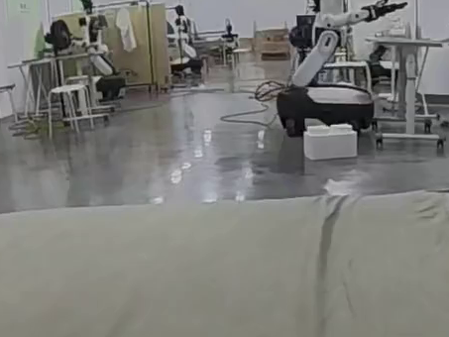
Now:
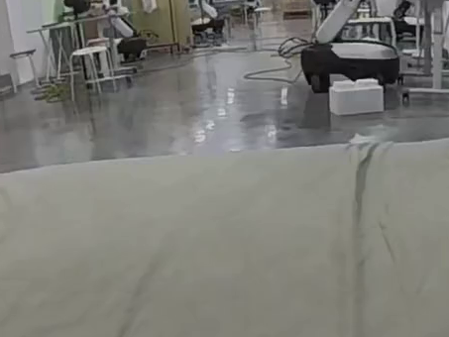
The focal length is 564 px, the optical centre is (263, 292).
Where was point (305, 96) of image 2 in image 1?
[280, 140]
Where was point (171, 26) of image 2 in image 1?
[150, 65]
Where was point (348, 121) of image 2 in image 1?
[322, 166]
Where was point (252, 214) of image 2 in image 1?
[219, 269]
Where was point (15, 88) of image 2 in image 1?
out of view
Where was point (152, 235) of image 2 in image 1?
[121, 288]
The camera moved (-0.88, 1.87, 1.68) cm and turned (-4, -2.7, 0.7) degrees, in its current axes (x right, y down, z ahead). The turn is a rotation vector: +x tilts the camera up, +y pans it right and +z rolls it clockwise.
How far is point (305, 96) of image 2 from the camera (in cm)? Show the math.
Match in image 1: (280, 140)
Lens distortion: too large to triangulate
Depth ≈ 396.1 cm
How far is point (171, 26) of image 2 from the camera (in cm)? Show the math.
Match in image 1: (150, 65)
Lens distortion: too large to triangulate
Depth ≈ 636.5 cm
